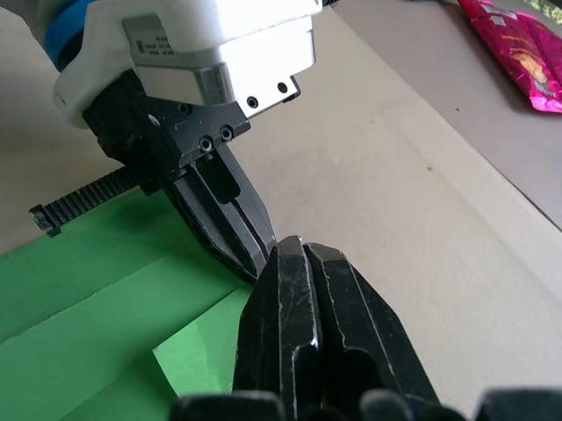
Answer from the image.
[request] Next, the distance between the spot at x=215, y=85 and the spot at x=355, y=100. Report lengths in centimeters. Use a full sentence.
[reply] The vector from the spot at x=215, y=85 to the spot at x=355, y=100 has a length of 19.9cm.
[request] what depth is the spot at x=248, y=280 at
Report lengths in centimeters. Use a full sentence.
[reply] From the viewpoint of this photo, the spot at x=248, y=280 is 15.6cm away.
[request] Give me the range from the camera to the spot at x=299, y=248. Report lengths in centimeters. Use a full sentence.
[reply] Looking through the camera, the spot at x=299, y=248 is about 8.7cm away.
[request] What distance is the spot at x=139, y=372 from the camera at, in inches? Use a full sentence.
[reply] From the lens, the spot at x=139, y=372 is about 5.2in away.
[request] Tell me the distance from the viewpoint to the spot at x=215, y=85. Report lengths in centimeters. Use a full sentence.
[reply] The spot at x=215, y=85 sits 8.1cm from the camera.
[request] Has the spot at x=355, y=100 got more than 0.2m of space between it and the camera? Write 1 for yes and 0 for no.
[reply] 1
